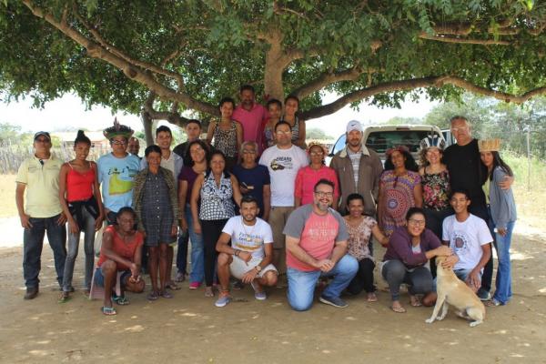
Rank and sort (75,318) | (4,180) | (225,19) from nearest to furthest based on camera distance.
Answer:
(225,19) → (75,318) → (4,180)

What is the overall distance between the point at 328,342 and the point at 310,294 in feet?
3.38

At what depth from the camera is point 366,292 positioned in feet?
21.1

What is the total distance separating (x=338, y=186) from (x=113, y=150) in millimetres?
2821

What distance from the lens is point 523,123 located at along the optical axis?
95.7 ft

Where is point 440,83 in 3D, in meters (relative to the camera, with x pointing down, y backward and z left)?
(-1.94, -10.16, -3.30)

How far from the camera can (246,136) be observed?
725cm

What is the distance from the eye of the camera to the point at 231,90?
12.4m

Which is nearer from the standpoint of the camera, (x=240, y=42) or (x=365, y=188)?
(x=240, y=42)

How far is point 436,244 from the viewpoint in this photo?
580cm

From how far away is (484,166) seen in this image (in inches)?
233

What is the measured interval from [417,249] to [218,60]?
7.62 metres

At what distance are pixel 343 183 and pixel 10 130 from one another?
66.8 meters

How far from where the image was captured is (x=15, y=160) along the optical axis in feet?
96.0

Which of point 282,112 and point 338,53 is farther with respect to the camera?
point 282,112

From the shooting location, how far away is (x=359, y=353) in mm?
4594

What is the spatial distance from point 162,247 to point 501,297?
4021mm

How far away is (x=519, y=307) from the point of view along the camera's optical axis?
19.4 feet

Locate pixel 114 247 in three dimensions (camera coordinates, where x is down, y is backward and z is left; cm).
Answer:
(74, -589, 181)

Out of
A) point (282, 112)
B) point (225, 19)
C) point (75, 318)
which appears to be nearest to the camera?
point (225, 19)

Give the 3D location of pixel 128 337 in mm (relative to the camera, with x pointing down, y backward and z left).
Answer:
(1516, -5047, 1409)

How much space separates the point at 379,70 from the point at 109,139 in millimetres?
4525

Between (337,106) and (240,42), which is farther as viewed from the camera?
(337,106)
